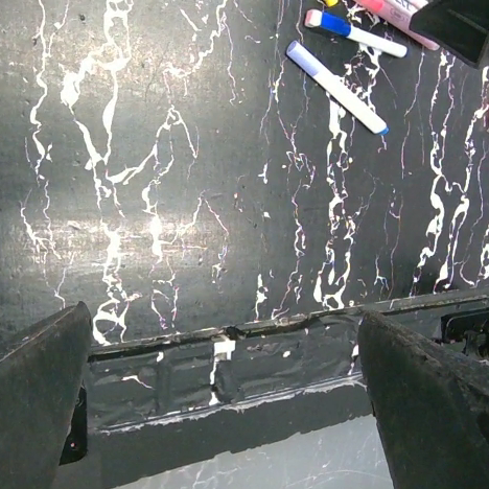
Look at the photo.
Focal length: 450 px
Would a gripper nudging the blue-capped pen @ x=326, y=23 straight to the image's closest side edge push it right or left?
right

If the blue-capped pen @ x=326, y=23 swapped spots with whatever lies at the centre of the frame, would the centre item head left or right?
right

